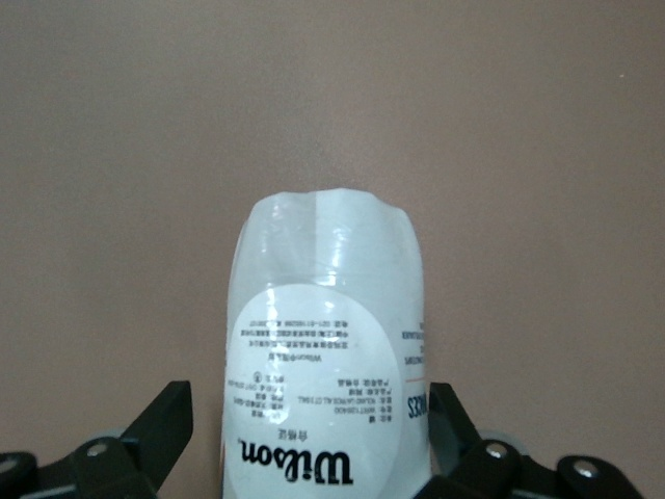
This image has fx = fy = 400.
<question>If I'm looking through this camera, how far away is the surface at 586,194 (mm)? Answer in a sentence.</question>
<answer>The surface at 586,194 sits 204 millimeters from the camera.</answer>
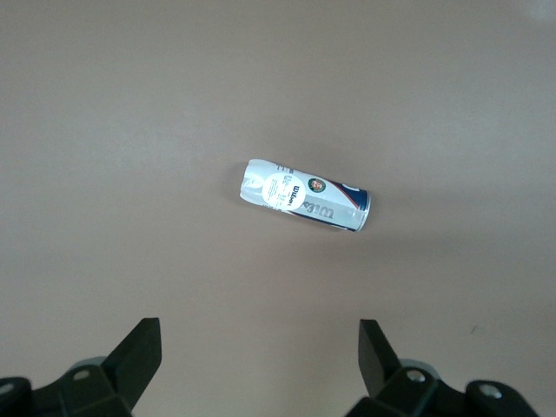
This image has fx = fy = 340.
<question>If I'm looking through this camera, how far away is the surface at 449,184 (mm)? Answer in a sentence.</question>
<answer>The surface at 449,184 sits 625 millimeters from the camera.</answer>
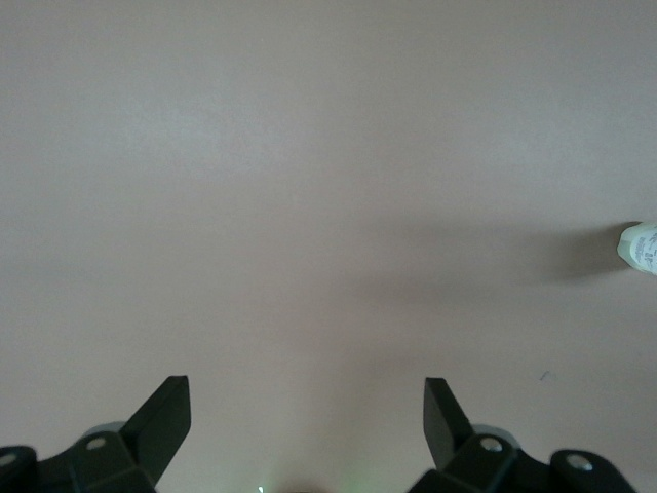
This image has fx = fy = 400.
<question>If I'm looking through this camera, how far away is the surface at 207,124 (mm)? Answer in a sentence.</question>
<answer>The surface at 207,124 sits 575 millimeters from the camera.</answer>
